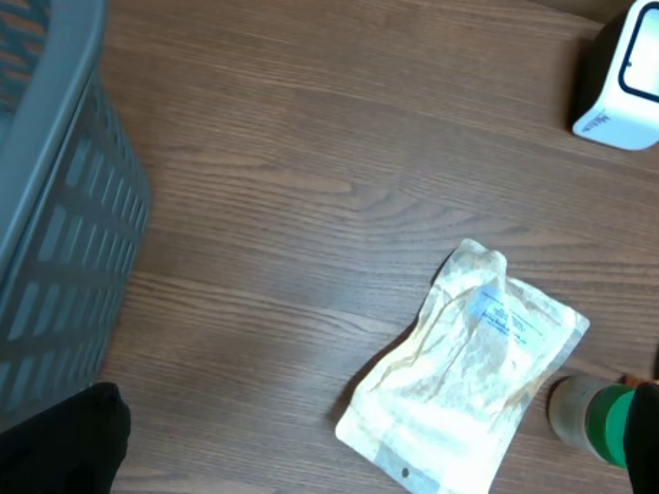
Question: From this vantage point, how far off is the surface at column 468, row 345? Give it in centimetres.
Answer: Around 41.8 centimetres

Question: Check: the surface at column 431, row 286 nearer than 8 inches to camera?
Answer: No

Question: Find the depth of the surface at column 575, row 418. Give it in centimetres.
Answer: Around 39.1 centimetres

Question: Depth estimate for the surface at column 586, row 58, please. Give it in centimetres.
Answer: Around 49.5 centimetres

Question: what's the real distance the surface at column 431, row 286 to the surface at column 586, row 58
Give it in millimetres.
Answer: Around 311 millimetres

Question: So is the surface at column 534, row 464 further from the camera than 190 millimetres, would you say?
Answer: Yes

